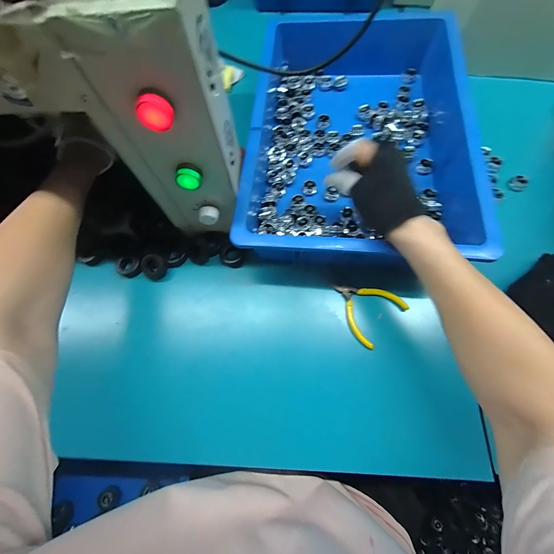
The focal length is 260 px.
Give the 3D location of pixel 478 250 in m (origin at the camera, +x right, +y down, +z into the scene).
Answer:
(0.229, -0.030, 0.296)

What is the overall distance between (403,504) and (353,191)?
503mm

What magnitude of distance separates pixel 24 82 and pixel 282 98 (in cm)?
40.1

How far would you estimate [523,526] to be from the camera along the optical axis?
16.9 cm

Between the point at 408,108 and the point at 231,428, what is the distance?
0.693m

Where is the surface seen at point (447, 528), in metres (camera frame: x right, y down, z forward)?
(0.246, 0.364, 0.376)

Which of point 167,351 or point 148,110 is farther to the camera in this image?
point 167,351

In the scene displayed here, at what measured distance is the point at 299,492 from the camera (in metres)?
0.327

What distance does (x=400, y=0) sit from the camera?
1.893 feet

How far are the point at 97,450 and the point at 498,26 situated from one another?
3.810 ft

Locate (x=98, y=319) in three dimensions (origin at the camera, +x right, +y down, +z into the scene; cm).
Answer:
(-28.2, 6.7, 41.2)

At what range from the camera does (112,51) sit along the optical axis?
0.582 feet

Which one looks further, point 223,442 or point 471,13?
point 471,13

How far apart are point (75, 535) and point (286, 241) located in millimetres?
303

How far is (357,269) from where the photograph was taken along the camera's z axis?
379 millimetres

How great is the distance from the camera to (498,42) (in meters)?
0.592

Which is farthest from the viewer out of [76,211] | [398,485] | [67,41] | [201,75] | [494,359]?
[398,485]

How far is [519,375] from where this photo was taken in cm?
21.6

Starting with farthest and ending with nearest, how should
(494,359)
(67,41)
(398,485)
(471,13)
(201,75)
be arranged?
(471,13)
(398,485)
(494,359)
(201,75)
(67,41)

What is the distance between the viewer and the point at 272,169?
0.442 meters

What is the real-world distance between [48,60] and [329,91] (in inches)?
18.38

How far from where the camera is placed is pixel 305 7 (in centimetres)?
60.7

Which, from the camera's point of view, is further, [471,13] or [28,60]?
[471,13]
